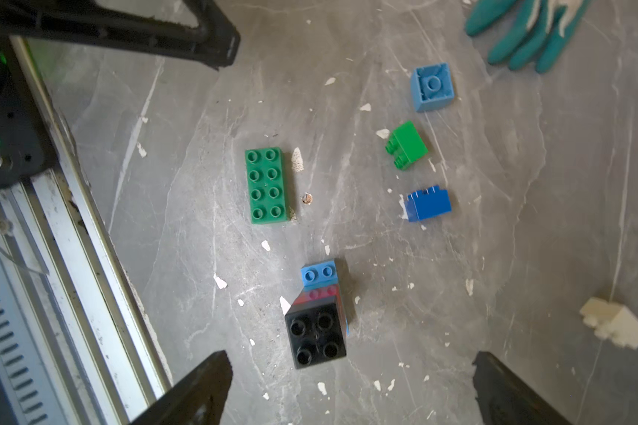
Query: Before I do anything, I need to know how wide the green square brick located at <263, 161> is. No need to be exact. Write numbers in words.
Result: three centimetres
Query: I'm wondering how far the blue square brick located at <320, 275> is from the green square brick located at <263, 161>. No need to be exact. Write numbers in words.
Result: eleven centimetres
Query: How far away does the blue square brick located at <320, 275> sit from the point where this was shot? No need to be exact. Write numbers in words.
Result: twenty-three centimetres
